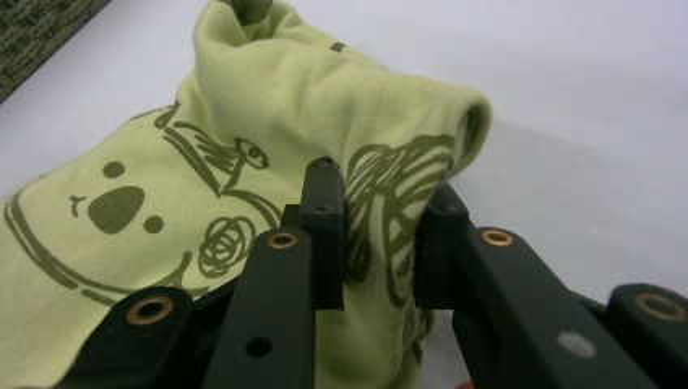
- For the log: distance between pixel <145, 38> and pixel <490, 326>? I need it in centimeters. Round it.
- 26 cm.
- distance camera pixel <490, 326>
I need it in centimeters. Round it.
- 6 cm.
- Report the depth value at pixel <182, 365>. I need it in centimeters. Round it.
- 6 cm.
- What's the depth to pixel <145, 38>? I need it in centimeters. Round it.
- 23 cm.
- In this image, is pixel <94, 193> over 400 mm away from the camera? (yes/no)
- No.
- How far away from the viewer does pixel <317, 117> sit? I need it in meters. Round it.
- 0.11 m.
